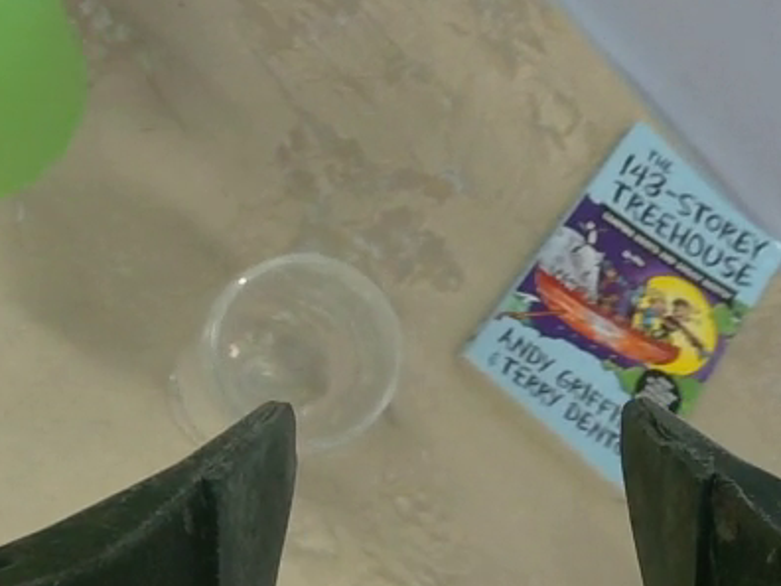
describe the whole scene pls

The view looks down on a beige, patchy surface with a clear round container left of center and a light blue paperback to its right. Two dark gripper fingers come in from the bottom corners, the right one covering part of the book. A bright green rounded object is cut off at the top left, and a pale grey area fills the top right corner.

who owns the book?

can't tell from the photo

Along the approach direction, how far is the book @ (628, 304) past the fingertips? (Unit: cm) A rough figure will do.

22

To center the gripper on the book @ (628, 304), go left or right?

right

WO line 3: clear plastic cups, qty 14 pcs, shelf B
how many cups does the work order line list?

It lists 14 pcs.

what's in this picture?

A clear round container and a copy of The 143-Storey Treehouse sit on a worn beige surface, with dark gripper fingers at the bottom and part of a green object at the top left.

